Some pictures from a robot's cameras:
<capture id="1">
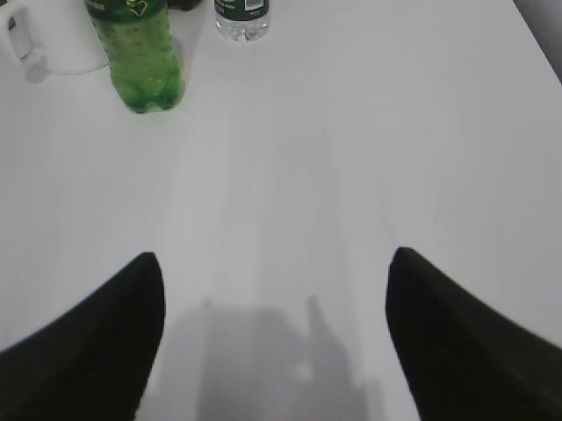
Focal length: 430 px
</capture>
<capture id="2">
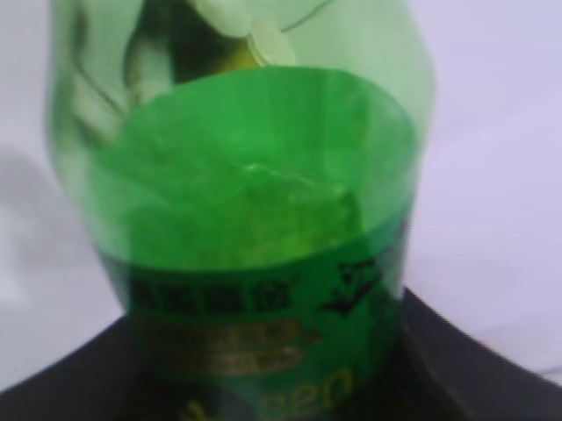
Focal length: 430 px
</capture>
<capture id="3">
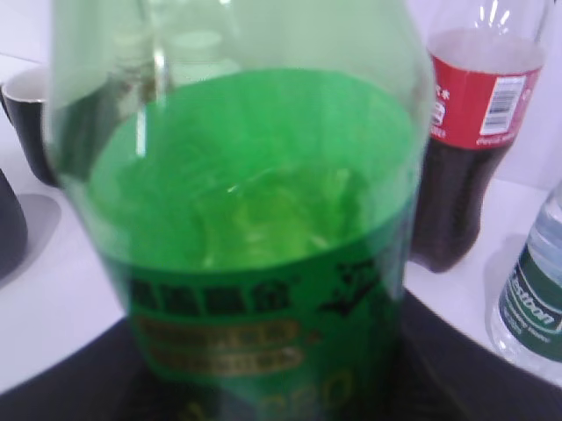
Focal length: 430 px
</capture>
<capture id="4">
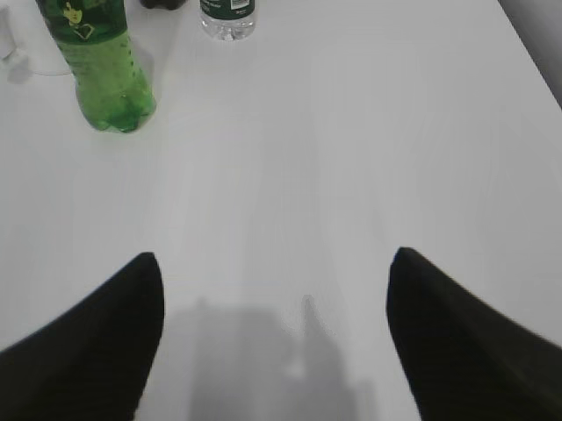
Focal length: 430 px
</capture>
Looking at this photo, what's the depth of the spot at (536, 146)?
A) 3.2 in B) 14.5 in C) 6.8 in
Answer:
B) 14.5 in
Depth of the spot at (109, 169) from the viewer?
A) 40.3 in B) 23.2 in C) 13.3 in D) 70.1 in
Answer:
C) 13.3 in
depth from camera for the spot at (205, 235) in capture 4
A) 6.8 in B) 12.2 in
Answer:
B) 12.2 in
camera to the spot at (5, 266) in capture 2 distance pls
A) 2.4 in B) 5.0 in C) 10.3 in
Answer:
C) 10.3 in
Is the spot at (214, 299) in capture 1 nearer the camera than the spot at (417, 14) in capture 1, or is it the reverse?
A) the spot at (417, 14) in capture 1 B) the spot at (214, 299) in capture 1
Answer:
B) the spot at (214, 299) in capture 1
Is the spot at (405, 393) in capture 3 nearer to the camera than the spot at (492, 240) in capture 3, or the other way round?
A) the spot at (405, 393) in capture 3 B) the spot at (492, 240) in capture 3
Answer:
A) the spot at (405, 393) in capture 3
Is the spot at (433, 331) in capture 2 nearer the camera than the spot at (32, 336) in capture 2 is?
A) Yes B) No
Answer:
A) Yes
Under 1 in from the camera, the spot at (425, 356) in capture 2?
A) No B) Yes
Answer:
A) No
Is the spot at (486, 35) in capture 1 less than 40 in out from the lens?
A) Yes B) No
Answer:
A) Yes
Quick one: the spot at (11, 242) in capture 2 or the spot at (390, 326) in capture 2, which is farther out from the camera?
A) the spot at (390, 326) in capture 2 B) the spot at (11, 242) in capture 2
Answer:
B) the spot at (11, 242) in capture 2
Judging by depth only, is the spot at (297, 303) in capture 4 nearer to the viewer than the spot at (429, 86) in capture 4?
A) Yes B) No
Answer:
A) Yes
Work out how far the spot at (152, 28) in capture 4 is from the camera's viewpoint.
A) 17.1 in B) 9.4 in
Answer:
A) 17.1 in
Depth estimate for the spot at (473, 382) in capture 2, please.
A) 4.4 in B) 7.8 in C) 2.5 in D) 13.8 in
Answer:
C) 2.5 in
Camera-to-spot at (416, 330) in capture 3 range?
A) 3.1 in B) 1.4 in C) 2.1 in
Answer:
A) 3.1 in
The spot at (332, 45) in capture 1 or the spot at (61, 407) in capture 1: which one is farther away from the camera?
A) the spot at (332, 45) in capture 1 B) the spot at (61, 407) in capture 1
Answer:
A) the spot at (332, 45) in capture 1
